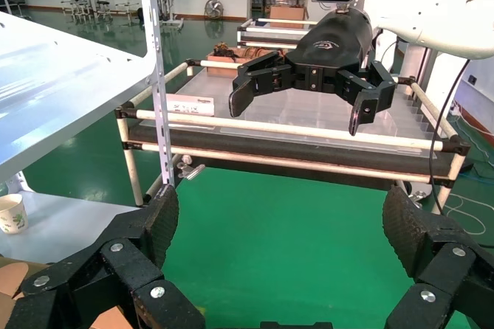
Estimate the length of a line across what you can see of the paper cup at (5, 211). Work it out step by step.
True span ~ 9.5 cm
Opposite edges: (2, 197), (11, 233)
Span in the image = sqrt((11 - 2)**2 + (233 - 197)**2) = 37 px
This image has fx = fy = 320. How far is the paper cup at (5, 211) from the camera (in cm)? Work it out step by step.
Depth = focal length * true span / span in the image = 320 * 9.5 / 37 = 82.2 cm
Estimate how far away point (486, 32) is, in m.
0.496
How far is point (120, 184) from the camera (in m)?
2.139
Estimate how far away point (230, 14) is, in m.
4.781
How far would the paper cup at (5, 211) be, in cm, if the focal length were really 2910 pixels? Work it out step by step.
Depth = focal length * true span / span in the image = 2910 * 9.5 / 37 = 747.2 cm
